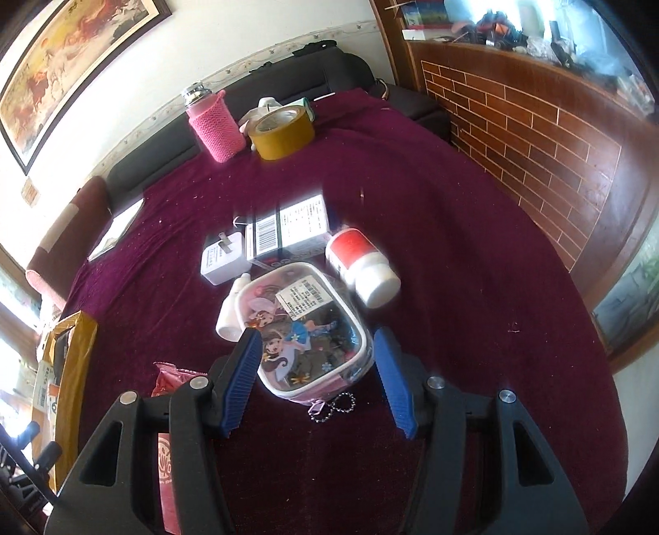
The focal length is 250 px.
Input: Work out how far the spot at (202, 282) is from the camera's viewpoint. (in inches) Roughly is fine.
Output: I'd say 10 in.
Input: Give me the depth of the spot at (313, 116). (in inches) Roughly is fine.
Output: It's roughly 16 in from the lens.
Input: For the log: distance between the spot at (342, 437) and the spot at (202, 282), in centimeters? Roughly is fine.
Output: I'd say 21 cm.
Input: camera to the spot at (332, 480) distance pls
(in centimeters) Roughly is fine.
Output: Close to 11 cm.
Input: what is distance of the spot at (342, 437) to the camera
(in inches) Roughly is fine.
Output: I'd say 5 in.
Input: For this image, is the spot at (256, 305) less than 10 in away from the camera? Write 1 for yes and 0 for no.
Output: 1
